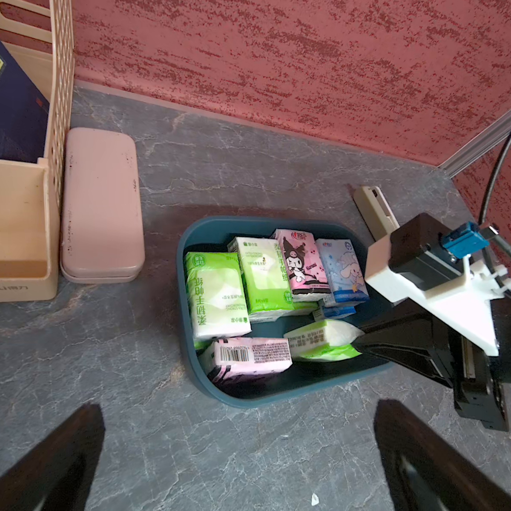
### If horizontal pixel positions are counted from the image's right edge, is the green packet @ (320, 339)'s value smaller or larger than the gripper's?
smaller

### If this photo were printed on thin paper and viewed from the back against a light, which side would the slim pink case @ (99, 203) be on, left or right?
right

